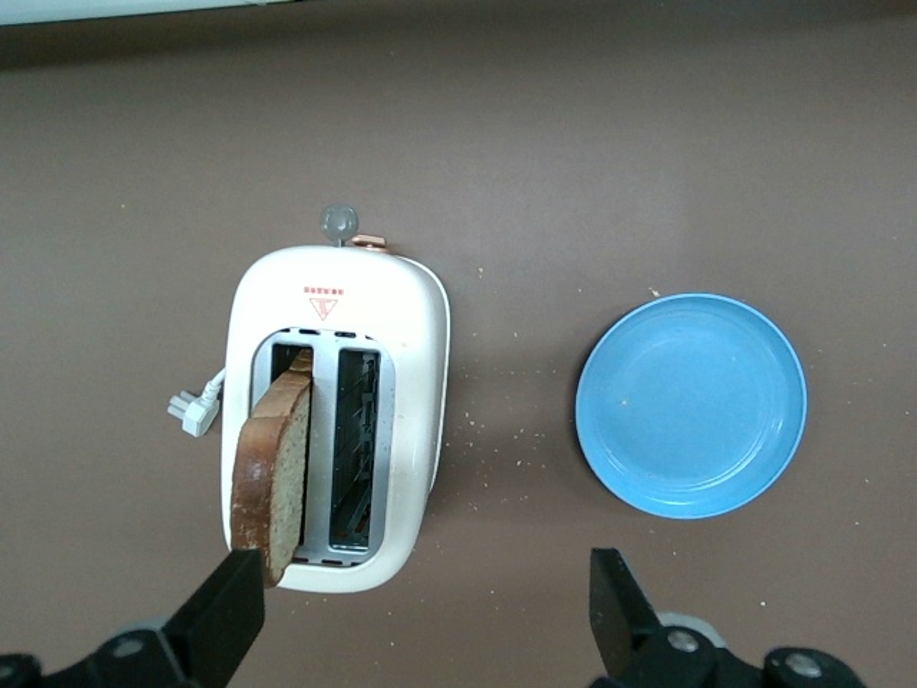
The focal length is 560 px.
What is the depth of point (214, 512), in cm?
51.3
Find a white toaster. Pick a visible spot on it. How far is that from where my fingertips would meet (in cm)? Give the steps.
Where the fingertips would meet: pixel (428, 560), depth ≈ 16.4 cm
White toaster: pixel (364, 307), depth ≈ 33.1 cm
Forward = object depth - fingertip depth = 33.1 - 16.4 = 16.7 cm
Right of the fingertips ≈ -4.8 cm
Down from the fingertips ≈ -8.8 cm
Total distance = √(forward² + right² + down²) = √(16.7² + (-4.8)² + (-8.8)²) = 19.5 cm
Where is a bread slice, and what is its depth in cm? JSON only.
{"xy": [268, 472], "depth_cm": 27.0}
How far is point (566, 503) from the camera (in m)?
0.51
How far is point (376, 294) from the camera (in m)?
0.33
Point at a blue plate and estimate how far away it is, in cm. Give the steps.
Position in the image: (692, 390)
Opposite edges: (576, 406), (805, 406)
Span in pixels = 805 - 576 = 229 px
Real span ≈ 19.7 cm
Depth = focal length · real span / span in pixels = 560 · 19.7 / 229 = 48.2 cm
